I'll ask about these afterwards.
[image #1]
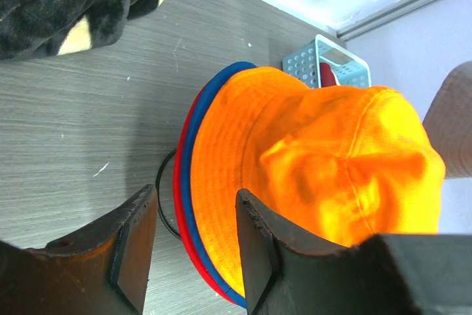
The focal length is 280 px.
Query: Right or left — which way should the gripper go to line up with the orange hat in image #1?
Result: right
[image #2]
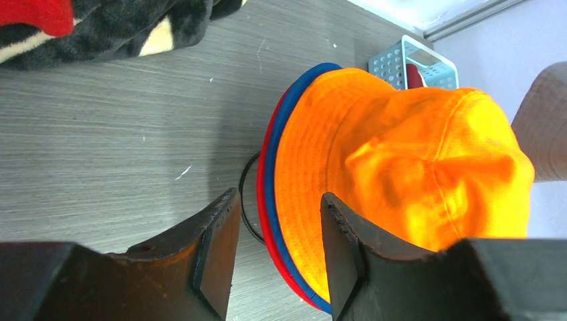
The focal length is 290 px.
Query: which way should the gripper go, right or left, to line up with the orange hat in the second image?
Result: right
